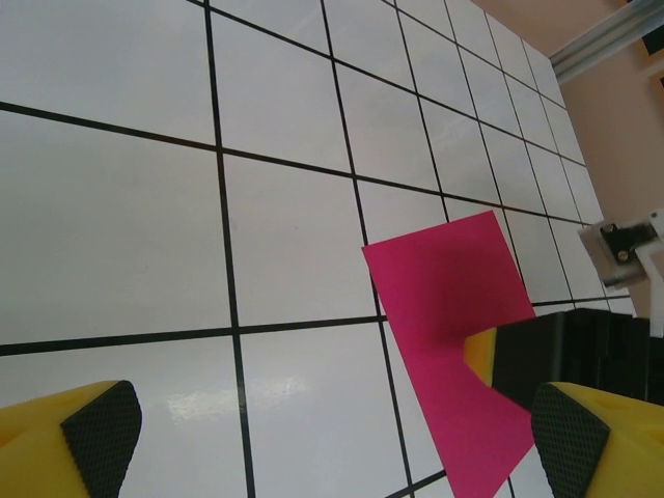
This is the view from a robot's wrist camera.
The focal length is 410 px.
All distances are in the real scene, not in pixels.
Straight-line distance, pixel <155, 52> to pixel <367, 188>: 6 inches.
The depth of pixel <367, 188> is 12 inches.
Out of pixel <585, 263> and pixel <605, 232>, the one further from the camera is pixel <585, 263>.
Pixel <196, 416> sits 7 inches from the camera.
